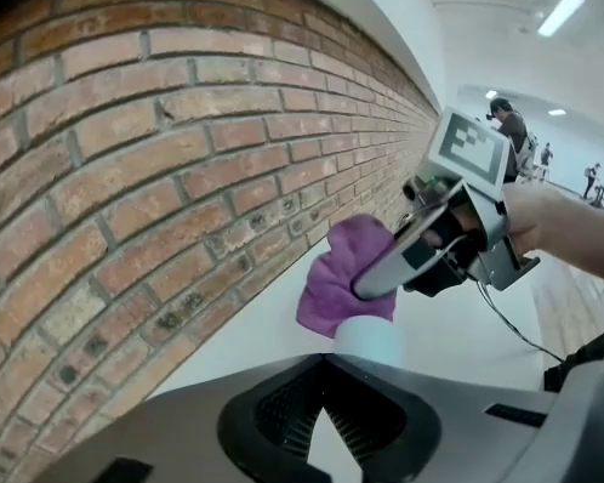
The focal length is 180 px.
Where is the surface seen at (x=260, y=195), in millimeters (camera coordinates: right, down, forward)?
(-86, -94, 378)

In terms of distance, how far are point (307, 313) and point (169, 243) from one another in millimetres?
241

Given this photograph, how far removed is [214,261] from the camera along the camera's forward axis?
0.326 m

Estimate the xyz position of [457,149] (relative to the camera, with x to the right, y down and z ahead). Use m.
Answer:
(0.117, -0.075, 0.109)

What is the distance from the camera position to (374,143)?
2.423 feet

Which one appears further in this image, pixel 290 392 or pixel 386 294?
pixel 386 294

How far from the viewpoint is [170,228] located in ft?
0.849

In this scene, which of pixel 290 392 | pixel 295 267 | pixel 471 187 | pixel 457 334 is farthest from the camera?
pixel 295 267

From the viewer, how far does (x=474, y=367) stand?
18.8cm

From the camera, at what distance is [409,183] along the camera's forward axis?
0.175 meters

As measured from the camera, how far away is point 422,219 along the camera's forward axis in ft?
0.446

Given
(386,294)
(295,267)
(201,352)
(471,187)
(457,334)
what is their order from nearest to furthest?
(471,187) < (386,294) < (457,334) < (201,352) < (295,267)

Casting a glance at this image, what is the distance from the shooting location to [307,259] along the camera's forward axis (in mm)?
510

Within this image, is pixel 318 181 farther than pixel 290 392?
Yes

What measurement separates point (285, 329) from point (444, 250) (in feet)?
1.016

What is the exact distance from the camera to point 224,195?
12.64 inches

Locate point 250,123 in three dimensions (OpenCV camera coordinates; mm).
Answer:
(-99, -225, 321)

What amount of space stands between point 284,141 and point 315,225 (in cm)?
24.5

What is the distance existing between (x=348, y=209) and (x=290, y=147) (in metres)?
0.355

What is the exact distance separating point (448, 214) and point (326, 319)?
14.5cm

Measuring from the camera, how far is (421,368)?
0.224 m

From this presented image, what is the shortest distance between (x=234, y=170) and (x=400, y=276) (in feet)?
1.043
